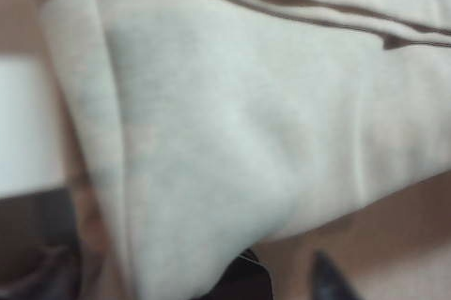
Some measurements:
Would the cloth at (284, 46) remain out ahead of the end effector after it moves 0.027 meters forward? Yes.
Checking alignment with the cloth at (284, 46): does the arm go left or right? Right.
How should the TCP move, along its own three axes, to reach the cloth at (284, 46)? 0.024 meters to the right / 0.033 meters up / 0.048 meters forward.
